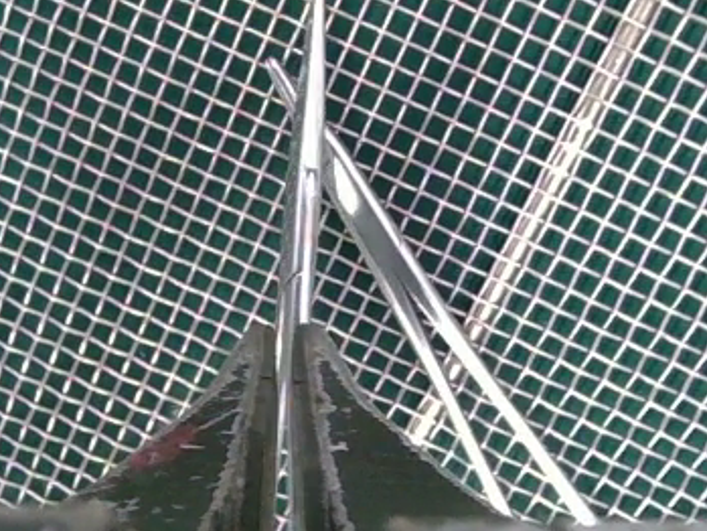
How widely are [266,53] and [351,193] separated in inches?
1.29

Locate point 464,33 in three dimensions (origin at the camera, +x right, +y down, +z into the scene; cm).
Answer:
(2.2, -4.6, 17.1)

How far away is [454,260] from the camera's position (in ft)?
0.590

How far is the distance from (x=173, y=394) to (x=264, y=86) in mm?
85

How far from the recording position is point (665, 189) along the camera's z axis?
0.176 meters

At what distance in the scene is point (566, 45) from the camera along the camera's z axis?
17.1cm

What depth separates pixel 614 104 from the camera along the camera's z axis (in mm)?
171

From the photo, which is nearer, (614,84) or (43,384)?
(614,84)

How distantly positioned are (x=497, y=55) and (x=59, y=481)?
0.395 feet

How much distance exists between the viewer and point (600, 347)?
185 millimetres

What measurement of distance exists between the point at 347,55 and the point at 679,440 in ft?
0.343

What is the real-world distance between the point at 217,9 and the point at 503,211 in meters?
0.070

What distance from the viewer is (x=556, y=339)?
185mm

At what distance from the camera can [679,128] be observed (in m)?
0.173

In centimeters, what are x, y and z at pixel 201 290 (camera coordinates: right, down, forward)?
(-3.2, 0.5, 18.5)

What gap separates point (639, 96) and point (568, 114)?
15mm

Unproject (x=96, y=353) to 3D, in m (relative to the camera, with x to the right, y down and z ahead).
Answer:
(-0.057, 0.019, 0.192)

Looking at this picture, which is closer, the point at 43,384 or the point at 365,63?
the point at 365,63

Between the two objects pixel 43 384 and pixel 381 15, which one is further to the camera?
pixel 43 384

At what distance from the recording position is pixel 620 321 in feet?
0.600

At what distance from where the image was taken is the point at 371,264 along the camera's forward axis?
0.179 m
